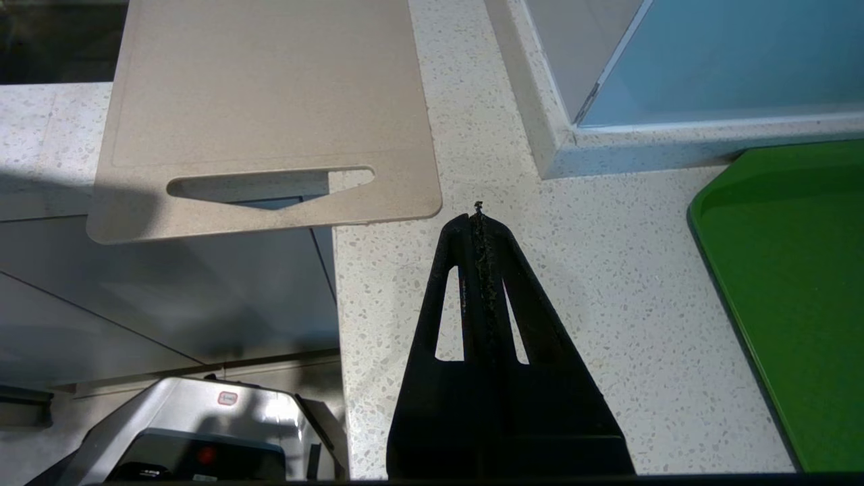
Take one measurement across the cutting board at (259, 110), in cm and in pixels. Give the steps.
Real size ≈ 24.6 cm
Opposite edges: (106, 123), (424, 97)
Size in the image = √((424 - 106)² + (123 - 97)²) = 319 px
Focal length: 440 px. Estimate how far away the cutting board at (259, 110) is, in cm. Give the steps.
Distance = focal length × real size / size in the image = 440 × 24.6 / 319 = 33.9 cm
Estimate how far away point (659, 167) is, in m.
0.384
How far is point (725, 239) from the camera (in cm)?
36.4
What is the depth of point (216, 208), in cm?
32.0
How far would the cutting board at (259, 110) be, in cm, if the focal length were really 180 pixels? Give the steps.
Distance = focal length × real size / size in the image = 180 × 24.6 / 319 = 13.9 cm
